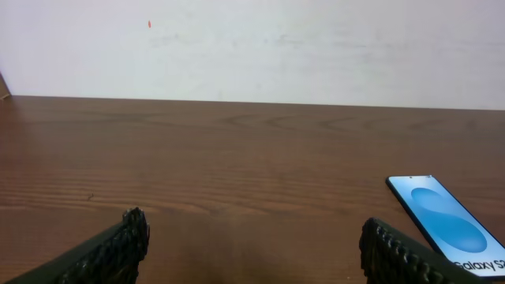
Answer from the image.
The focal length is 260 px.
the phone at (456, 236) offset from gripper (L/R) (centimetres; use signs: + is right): 23.3
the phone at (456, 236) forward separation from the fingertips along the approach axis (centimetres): 14.4
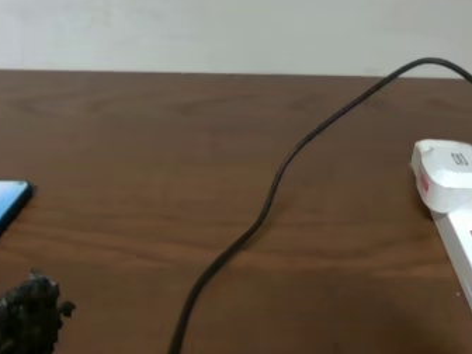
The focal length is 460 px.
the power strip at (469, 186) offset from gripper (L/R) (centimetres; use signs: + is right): 14.2
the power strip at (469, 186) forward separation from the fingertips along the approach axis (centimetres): 21.0
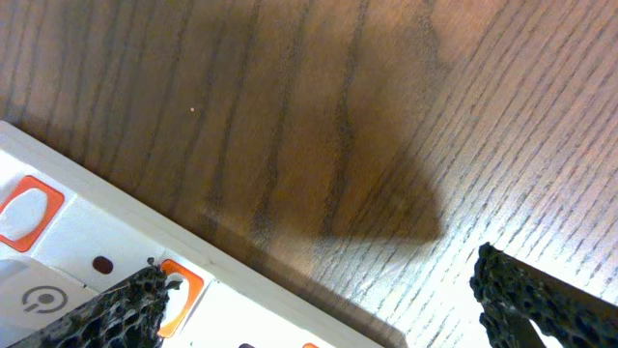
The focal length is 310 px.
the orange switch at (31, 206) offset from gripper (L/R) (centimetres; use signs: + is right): -8.9
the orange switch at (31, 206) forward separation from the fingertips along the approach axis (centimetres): 1.4
